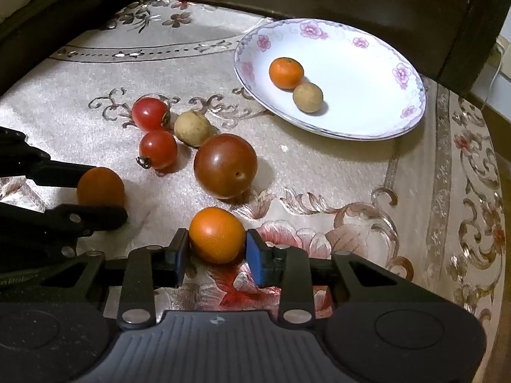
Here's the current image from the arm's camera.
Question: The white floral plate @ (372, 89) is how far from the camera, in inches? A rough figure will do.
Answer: ~9 in

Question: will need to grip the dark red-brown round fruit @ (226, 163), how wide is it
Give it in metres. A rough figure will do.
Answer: ~0.04 m

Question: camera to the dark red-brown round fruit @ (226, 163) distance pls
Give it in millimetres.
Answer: ~162 mm

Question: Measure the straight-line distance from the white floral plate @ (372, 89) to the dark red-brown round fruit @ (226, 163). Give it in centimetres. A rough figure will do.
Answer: ~17 cm

